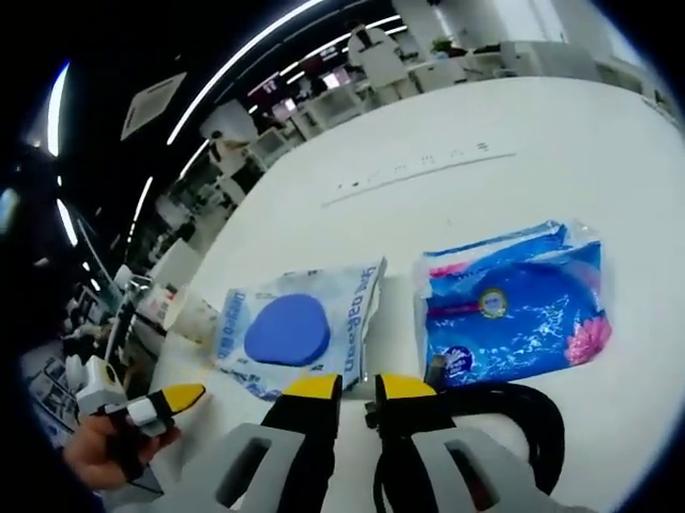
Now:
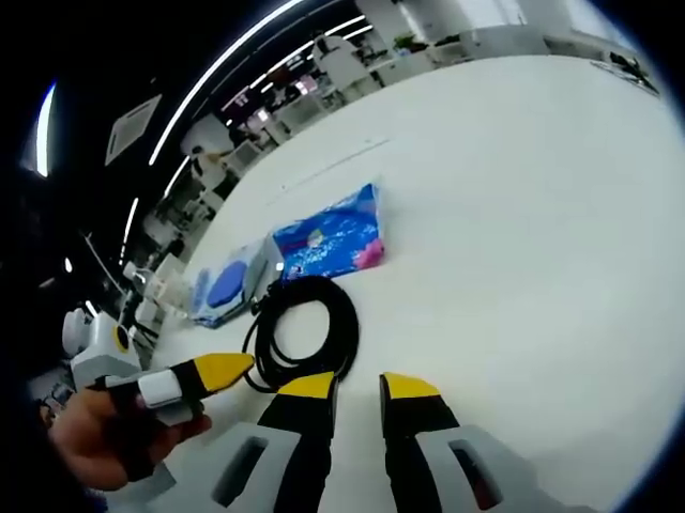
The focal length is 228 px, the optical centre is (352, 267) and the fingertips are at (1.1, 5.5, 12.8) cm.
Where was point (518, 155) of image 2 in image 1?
out of view
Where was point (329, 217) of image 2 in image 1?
[513, 272]
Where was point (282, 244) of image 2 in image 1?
[435, 305]
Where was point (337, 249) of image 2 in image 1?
[533, 330]
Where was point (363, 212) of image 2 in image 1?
[572, 277]
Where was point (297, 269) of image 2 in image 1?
[462, 356]
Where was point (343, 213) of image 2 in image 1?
[538, 270]
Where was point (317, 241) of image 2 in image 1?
[496, 307]
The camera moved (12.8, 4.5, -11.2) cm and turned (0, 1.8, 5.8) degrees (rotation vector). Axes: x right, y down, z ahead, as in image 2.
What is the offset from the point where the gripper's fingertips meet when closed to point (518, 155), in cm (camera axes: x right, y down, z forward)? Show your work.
In image 1: out of view, so can't triangulate
Depth by eye: about 16.9 cm
Right of the camera: about 17.2 cm
Down from the camera: about -11.7 cm
Offset = (right, down, depth) - fingertips = (17.2, -11.7, 16.9) - (1.1, 5.5, 12.8) = (16.1, -17.2, 4.1) cm
If I closed now, would that point be between the fingertips? no
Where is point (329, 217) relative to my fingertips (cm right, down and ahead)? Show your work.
In image 1: (513, 272)
Lens distortion: too large to triangulate
Depth by eye: about 23.6 cm
Right of the camera: about -2.5 cm
Down from the camera: about -5.3 cm
Offset = (right, down, depth) - fingertips = (-2.5, -5.3, 23.6) - (1.1, 5.5, 12.8) = (-3.6, -10.8, 10.8) cm
If I closed now, would that point be between the fingertips? no
